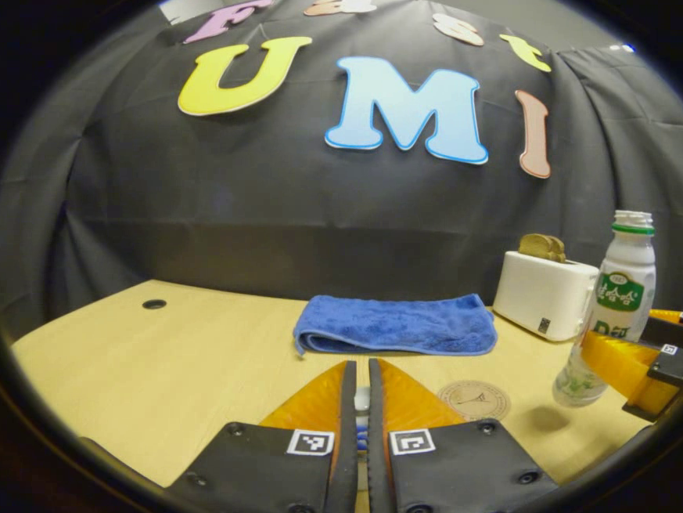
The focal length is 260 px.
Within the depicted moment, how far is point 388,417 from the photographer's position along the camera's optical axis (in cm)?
8.0

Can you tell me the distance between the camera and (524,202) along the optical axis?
1.741 feet

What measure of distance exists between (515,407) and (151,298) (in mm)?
730

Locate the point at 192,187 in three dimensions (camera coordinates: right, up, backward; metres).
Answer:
(-0.370, 0.189, -0.511)

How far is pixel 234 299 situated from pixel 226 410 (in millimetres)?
378

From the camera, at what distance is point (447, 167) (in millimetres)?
517

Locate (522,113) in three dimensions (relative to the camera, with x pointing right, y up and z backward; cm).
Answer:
(54.2, 49.5, -48.0)

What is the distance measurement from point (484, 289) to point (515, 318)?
146mm

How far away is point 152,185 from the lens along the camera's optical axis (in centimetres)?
48.7

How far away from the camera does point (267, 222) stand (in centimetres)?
54.2

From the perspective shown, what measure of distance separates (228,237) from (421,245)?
0.457 meters

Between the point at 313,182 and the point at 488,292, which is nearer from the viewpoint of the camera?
the point at 313,182

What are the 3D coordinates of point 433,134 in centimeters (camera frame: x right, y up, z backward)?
(21.7, 33.7, -50.3)

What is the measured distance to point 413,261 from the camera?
56.2 cm

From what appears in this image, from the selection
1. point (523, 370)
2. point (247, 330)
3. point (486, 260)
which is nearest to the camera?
point (523, 370)

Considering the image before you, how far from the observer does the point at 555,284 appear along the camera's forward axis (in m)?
0.341

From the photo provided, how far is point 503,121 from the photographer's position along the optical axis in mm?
489

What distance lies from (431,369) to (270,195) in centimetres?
50.1

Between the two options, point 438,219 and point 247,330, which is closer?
point 247,330

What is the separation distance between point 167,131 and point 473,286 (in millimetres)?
942

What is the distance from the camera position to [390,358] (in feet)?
1.142

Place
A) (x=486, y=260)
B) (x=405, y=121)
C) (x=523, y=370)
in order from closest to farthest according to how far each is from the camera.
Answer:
(x=523, y=370)
(x=405, y=121)
(x=486, y=260)
